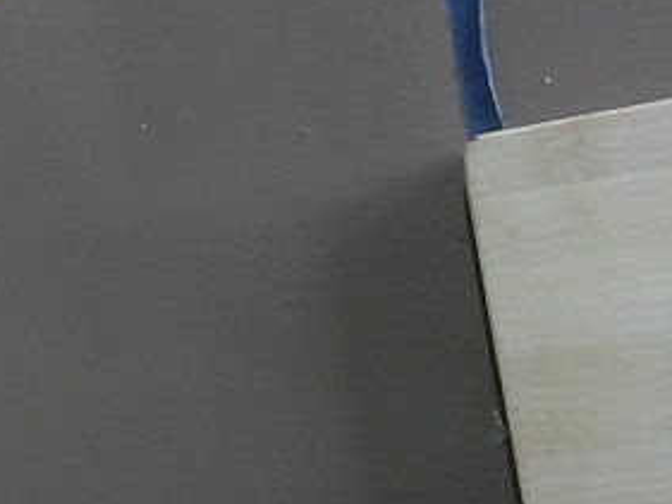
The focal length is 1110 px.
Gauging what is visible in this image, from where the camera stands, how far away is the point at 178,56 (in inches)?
11.94

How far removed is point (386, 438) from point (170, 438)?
0.060m

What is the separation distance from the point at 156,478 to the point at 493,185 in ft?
0.403

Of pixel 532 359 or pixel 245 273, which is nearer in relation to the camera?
pixel 532 359

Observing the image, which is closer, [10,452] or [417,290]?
[417,290]

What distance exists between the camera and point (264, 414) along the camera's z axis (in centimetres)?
29.9

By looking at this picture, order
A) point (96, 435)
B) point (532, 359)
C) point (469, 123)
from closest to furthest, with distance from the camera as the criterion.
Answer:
point (532, 359) < point (469, 123) < point (96, 435)

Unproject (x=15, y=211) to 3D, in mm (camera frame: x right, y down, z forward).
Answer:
(-93, -12, 313)

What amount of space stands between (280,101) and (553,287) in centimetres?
8.8

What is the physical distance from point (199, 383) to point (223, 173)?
2.28 inches

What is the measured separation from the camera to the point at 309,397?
296 mm

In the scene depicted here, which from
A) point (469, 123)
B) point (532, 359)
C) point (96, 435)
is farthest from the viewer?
point (96, 435)

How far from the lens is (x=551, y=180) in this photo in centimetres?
26.7

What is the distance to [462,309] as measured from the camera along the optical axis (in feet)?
0.946

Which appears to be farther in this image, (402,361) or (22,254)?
(22,254)

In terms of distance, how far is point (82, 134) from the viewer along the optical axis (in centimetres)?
30.9

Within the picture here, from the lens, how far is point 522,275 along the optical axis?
26.8cm

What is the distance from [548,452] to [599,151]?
0.072 metres

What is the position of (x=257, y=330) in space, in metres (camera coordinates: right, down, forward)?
(-0.021, 0.021, 0.299)

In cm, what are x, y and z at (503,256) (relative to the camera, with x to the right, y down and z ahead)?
(4.0, 0.1, 26.9)

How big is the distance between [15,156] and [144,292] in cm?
5.6

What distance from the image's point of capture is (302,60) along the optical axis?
296mm

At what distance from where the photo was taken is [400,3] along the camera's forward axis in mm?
291
